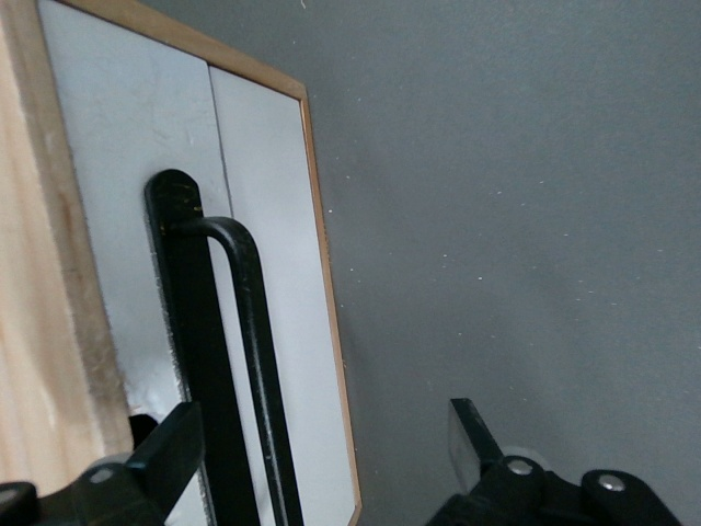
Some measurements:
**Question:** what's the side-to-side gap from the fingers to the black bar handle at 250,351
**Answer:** Just about 3.0 cm to the left.

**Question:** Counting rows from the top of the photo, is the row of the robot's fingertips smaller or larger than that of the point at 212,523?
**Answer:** The row number is smaller for the robot's fingertips.

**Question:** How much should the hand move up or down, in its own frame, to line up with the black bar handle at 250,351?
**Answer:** The black bar handle at 250,351 is 2.9 cm up.

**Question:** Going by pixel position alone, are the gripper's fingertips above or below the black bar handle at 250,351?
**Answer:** In the 2D image, the gripper's fingertips are below the black bar handle at 250,351.

